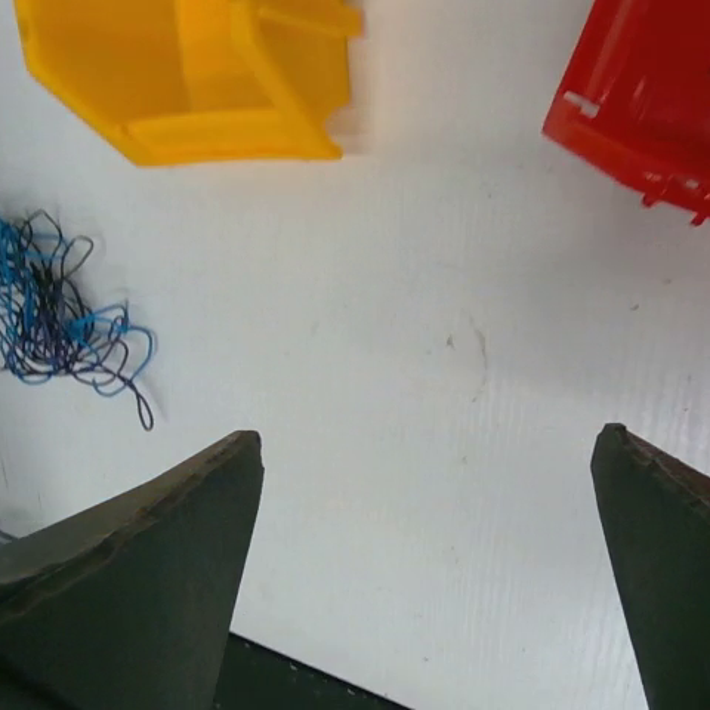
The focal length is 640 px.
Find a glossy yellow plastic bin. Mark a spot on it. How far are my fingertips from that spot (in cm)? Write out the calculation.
Where the fingertips would meet: pixel (427, 437), depth ≈ 14.9 cm
Glossy yellow plastic bin: pixel (207, 80), depth ≈ 32.0 cm
Ahead = object depth − fingertip depth = 32.0 − 14.9 = 17.1 cm
Right of the fingertips ≈ -11.3 cm
Down from the fingertips ≈ -15.9 cm
Straight-line distance = √(ahead² + right² + down²) = √(17.1² + (-11.3)² + (-15.9)²) = 25.9 cm
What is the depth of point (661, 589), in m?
0.10
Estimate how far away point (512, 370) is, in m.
0.29
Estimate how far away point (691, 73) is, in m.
0.23
